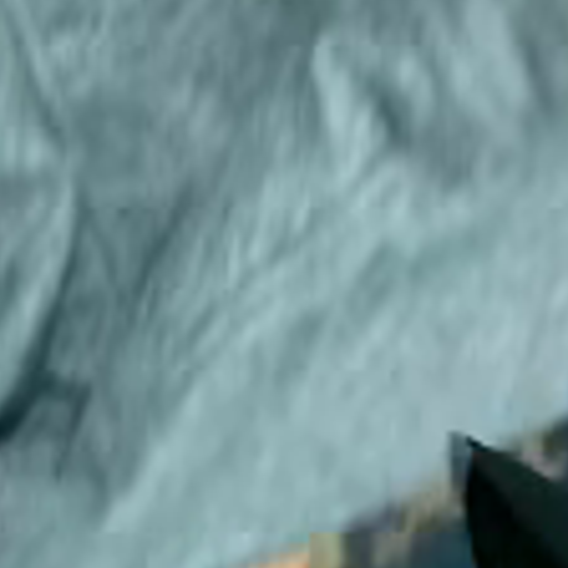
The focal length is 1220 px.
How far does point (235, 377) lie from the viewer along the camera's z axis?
279 millimetres

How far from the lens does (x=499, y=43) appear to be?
30.2cm

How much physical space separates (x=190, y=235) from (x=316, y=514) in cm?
7.4

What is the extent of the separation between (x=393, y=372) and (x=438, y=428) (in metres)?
0.019

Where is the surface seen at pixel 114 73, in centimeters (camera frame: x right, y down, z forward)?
(-3.8, -4.7, 27.3)

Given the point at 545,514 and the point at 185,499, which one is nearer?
the point at 545,514

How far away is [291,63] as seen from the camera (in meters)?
0.289

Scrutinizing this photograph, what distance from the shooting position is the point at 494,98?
30.0 centimetres

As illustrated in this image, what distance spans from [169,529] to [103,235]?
6.6 cm

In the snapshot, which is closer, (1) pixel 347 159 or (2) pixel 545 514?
(2) pixel 545 514

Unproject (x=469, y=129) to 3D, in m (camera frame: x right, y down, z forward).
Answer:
(0.044, -0.037, 0.299)

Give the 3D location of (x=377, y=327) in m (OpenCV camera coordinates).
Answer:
(0.022, 0.010, 0.296)

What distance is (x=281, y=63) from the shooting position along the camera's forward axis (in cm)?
28.8

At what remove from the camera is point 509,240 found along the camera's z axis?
0.996 feet

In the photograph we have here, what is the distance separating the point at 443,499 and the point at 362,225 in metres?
0.071

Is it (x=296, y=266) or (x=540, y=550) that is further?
(x=296, y=266)

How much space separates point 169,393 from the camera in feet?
0.880

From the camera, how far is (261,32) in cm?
28.8

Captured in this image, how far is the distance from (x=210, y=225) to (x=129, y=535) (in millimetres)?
71

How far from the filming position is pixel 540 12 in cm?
30.5

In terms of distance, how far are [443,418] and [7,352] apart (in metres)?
0.111
